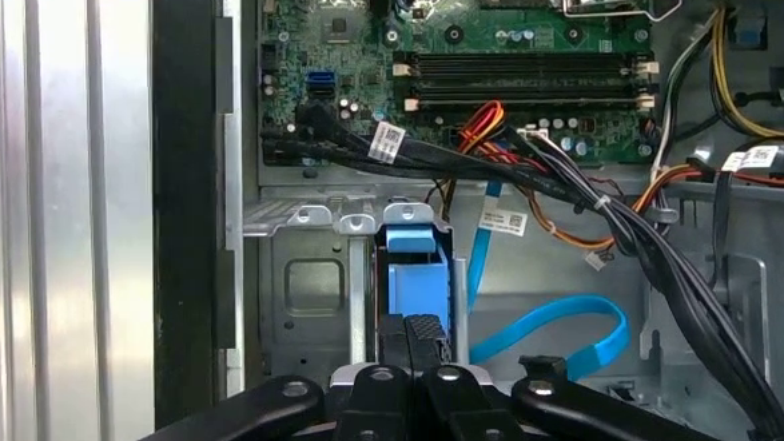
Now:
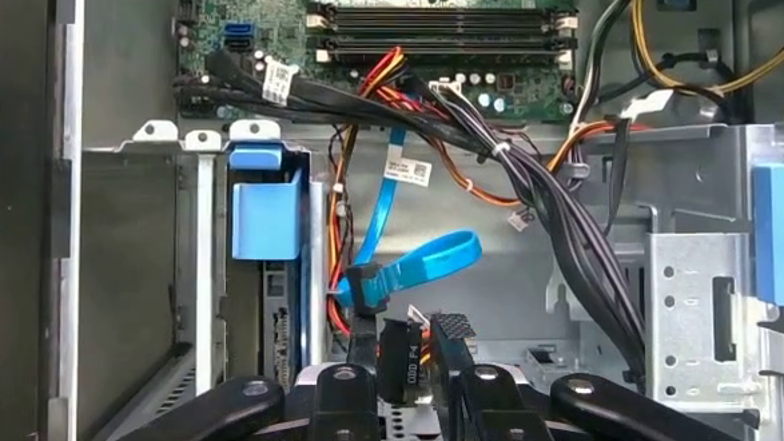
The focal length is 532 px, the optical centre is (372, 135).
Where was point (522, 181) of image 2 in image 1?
[626, 234]
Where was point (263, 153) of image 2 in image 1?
[420, 236]
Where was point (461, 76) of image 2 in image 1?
[544, 121]
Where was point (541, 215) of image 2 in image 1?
[646, 269]
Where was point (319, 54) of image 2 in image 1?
[408, 103]
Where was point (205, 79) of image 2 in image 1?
[290, 128]
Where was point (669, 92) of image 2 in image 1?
[774, 149]
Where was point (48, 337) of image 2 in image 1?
hidden
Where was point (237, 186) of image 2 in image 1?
[391, 267]
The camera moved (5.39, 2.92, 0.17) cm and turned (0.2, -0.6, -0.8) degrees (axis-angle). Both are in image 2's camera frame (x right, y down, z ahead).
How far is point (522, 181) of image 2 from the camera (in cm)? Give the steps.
In image 1: (626, 234)
Lens distortion: small
Corrected for the turn = (626, 234) rotated by (-0.2, 0.6, 0.8) degrees = (632, 240)
Shift in x = 632 - 522 = 110 px
Pixels from centre = 632 - 372 = 260 px
Depth = (focal length * move right - pixels from centre * move ahead) / shift = (532 * 5.39 - 260 * 0.17) / 110 = (2867.48 - 44.2) / 110 = 2823.28 / 110 = 25.7 cm
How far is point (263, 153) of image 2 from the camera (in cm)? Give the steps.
In image 1: (420, 236)
Lens distortion: small
Corrected for the turn = (420, 236) rotated by (-0.2, 0.6, 0.8) degrees = (424, 239)
Shift in x = 424 - 263 = 161 px
Pixels from centre = 424 - 372 = 52 px
Depth = (focal length * move right - pixels from centre * move ahead) / shift = (532 * 5.39 - 52 * 0.17) / 161 = (2867.48 - 8.84) / 161 = 2858.64 / 161 = 17.8 cm
